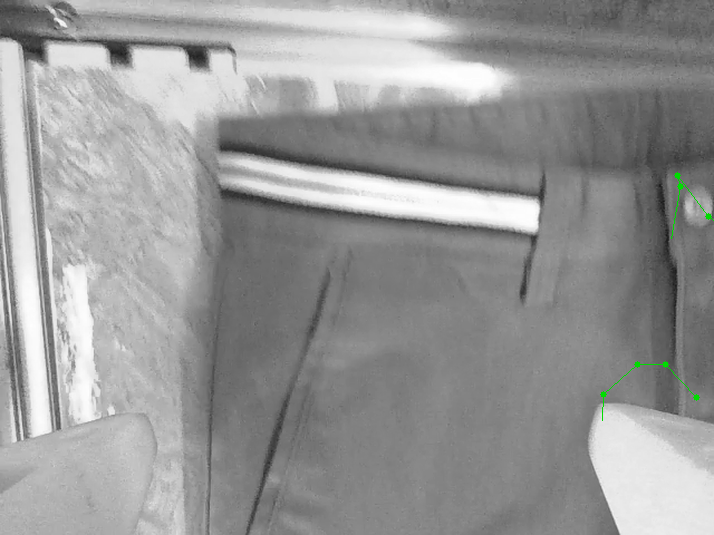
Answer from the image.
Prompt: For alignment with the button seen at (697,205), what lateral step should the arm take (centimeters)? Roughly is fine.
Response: right by 17

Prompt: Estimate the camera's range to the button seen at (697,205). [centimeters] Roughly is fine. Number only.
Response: 23

